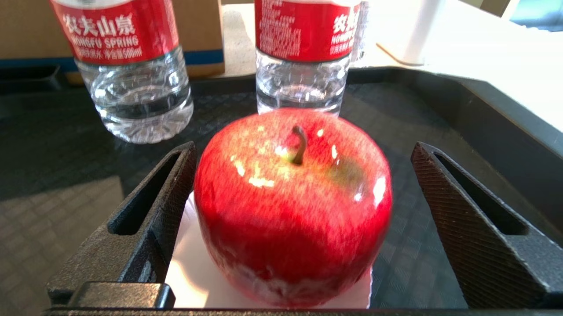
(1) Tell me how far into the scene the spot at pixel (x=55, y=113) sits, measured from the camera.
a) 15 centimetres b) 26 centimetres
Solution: b
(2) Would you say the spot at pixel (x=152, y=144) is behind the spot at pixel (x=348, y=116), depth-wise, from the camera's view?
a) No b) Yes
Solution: a
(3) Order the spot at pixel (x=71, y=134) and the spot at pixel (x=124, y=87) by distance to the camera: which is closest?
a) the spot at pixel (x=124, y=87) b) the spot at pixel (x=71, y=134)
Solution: a
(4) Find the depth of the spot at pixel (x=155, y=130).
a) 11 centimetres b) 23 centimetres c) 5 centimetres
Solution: b
